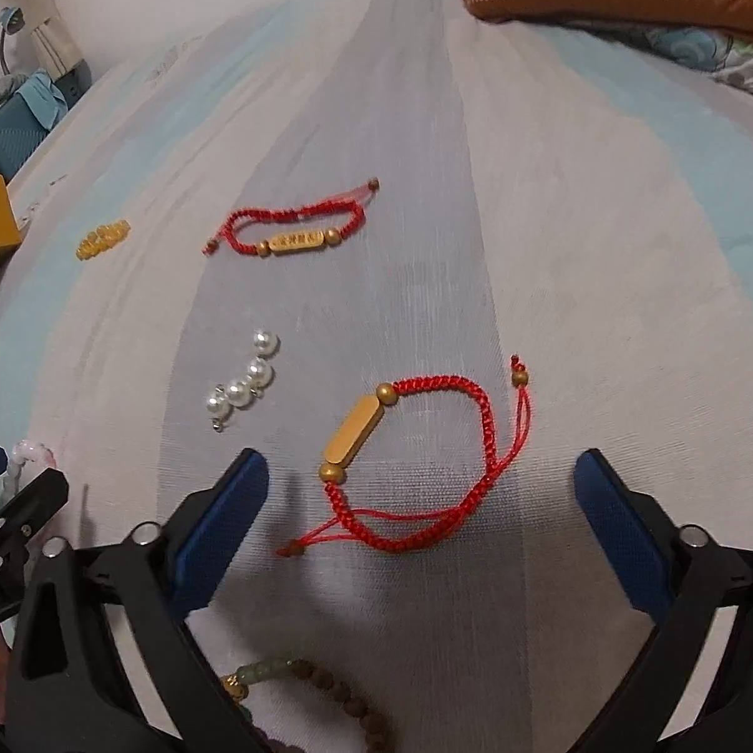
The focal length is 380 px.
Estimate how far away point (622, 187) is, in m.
0.195
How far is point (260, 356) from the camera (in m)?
0.154
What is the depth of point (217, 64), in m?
0.489
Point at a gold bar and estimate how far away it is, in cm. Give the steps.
Position in the image: (368, 410)
Edges: (331, 463), (377, 398)
Apparent size = √((377 - 331)² + (463 - 398)²) = 80 px
Real size ≈ 2.9 cm
Distance from the camera = focal length × real size / apparent size = 380 × 2.9 / 80 = 13.8 cm
